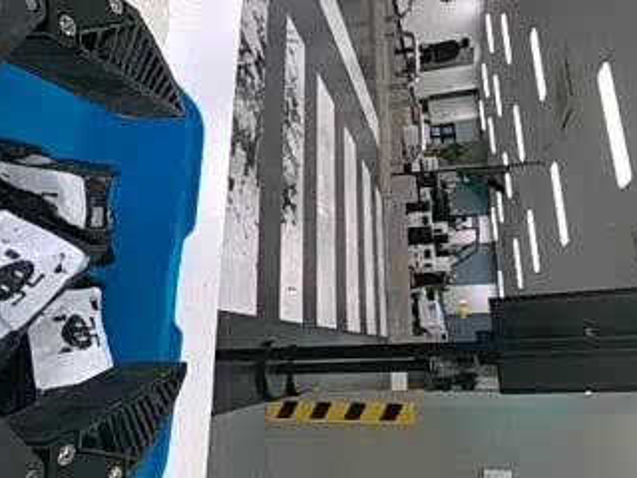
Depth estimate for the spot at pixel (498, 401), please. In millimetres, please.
Around 2136 millimetres.
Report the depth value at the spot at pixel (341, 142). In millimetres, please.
Looks like 4572 millimetres.
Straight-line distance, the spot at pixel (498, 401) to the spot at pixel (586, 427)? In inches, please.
Estimated: 15 inches.
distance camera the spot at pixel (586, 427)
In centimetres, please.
It's 189 centimetres away.
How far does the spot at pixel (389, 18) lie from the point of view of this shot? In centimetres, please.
It's about 786 centimetres away.
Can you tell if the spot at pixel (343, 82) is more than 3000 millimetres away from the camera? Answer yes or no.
yes
